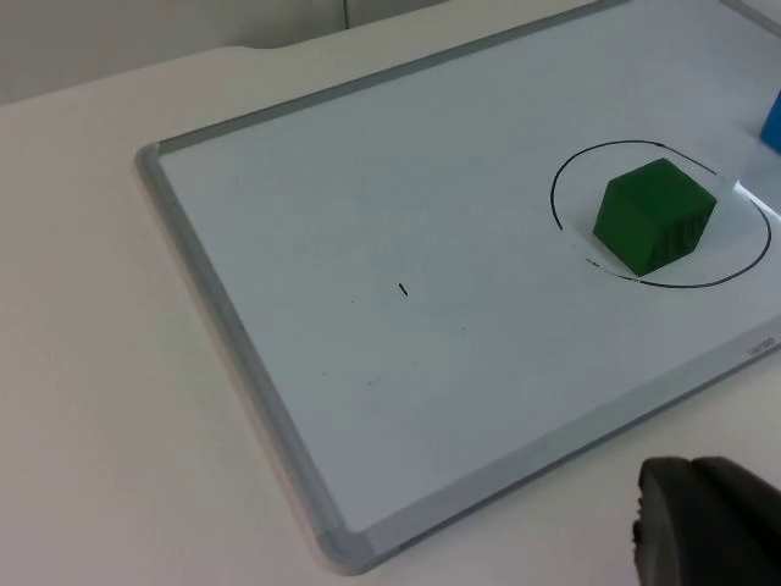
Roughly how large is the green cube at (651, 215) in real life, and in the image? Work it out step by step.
True span: about 6.7 cm
Edges: (615, 254), (688, 178)
Span in pixels = sqrt((688 - 615)^2 + (254 - 178)^2) = 105 px
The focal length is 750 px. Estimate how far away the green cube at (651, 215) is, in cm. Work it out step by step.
Distance = focal length * true span / span in pixels = 750 * 6.7 / 105 = 47.9 cm
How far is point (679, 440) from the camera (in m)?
0.43
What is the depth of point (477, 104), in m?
0.64
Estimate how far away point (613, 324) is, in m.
0.48
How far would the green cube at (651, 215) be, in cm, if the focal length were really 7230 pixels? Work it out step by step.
Distance = focal length * true span / span in pixels = 7230 * 6.7 / 105 = 461.3 cm
